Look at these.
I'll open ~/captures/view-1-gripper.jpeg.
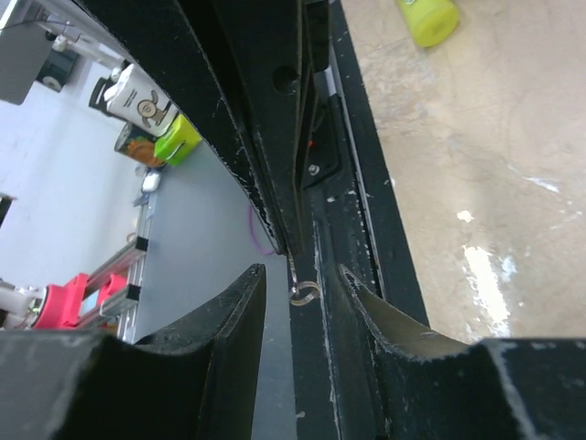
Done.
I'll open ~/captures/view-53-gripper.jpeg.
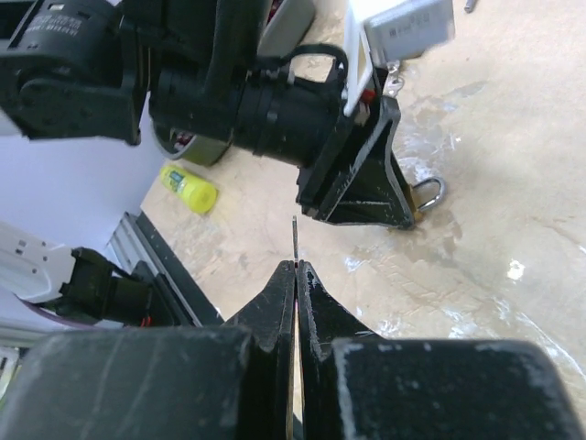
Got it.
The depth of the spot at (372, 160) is 9.5 inches.
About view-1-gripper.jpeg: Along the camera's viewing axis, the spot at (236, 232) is 21.3 inches out.
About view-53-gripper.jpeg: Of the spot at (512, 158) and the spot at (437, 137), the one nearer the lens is the spot at (512, 158).
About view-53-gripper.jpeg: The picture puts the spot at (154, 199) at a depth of 27.9 inches.
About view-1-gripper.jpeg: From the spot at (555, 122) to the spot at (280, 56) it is 11.1 inches.
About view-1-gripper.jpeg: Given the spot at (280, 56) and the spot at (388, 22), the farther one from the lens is the spot at (388, 22).
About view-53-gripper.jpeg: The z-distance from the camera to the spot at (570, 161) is 9.6 inches.
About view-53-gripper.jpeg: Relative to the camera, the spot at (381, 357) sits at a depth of 1.3 inches.
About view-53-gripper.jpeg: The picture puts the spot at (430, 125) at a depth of 13.1 inches.
